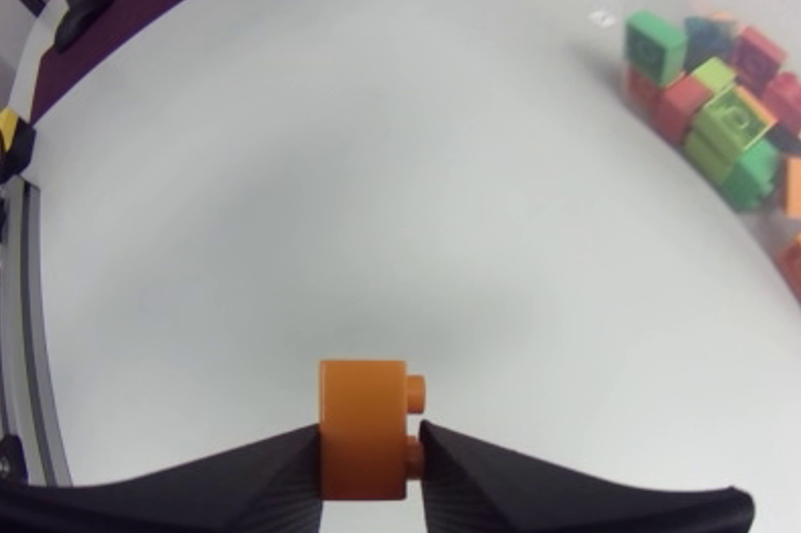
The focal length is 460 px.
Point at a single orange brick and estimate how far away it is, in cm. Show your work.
Pixel: (363, 428)
Edges: (371, 359), (371, 499)
Size in pixels = 499 − 359 = 140 px
Physical size ≈ 3.2 cm
Distance from the camera = focal length × physical size ÷ size in pixels = 460 × 3.2 ÷ 140 = 10.5 cm
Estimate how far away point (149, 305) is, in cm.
27.8
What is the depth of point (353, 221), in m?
0.256
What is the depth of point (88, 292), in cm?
30.0
